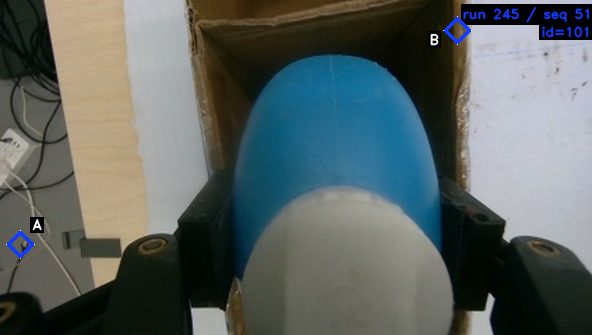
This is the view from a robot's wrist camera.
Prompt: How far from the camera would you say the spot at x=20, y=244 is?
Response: 107.3 centimeters

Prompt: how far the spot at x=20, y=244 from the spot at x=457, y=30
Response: 145.7 centimeters

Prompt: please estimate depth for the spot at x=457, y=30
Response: 10.8 centimeters

